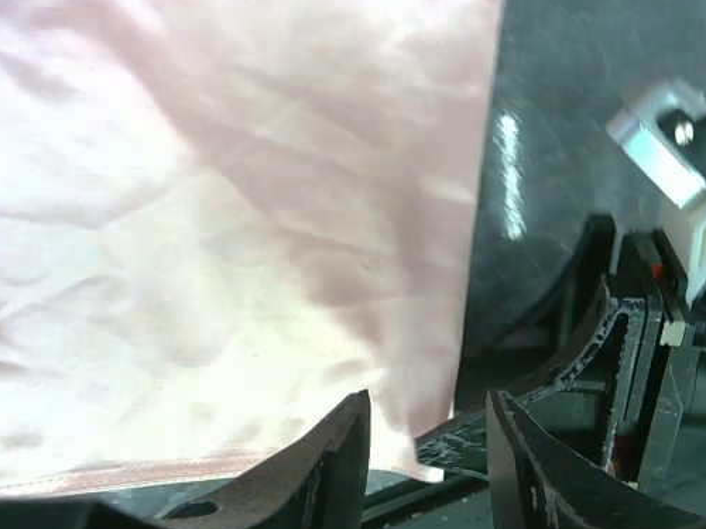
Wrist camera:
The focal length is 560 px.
The remaining forward travel before the fingers are even with the cloth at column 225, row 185 is 11 cm.
Relative to the end effector, the cloth falls on the left.
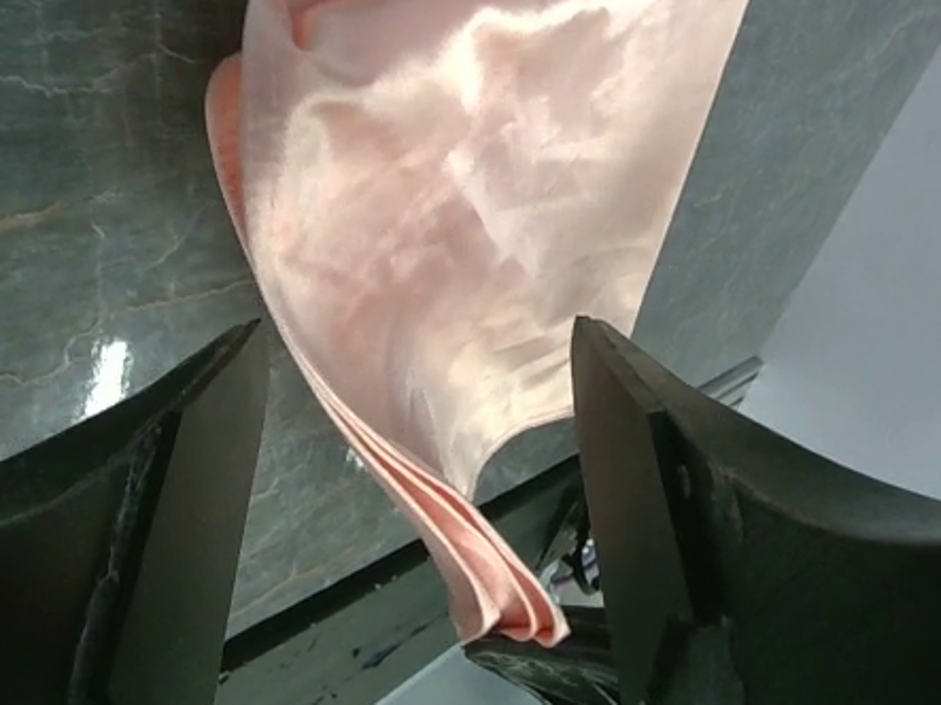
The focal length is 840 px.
The remaining forward travel before the fingers are even with the shiny napkin at column 453, row 126 is 9 cm.
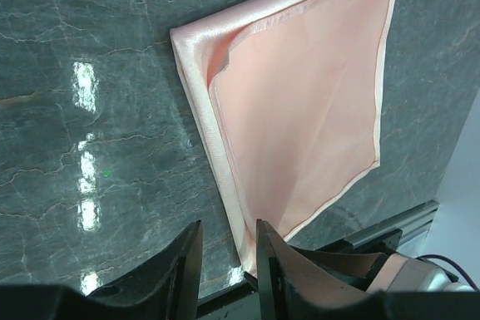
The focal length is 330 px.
The remaining forward travel before the fingers are even with the shiny napkin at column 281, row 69 is 16 cm.
